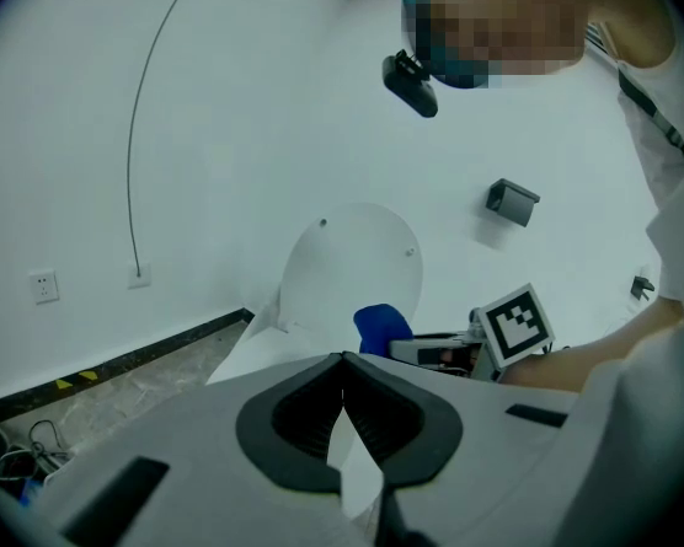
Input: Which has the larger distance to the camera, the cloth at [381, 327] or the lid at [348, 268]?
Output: the lid
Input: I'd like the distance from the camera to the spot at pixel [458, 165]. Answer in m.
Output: about 0.625 m
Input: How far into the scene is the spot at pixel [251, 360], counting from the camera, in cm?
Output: about 35.6 cm
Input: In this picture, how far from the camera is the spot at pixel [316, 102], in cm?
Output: about 70.8 cm
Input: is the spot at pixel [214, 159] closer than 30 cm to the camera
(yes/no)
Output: no
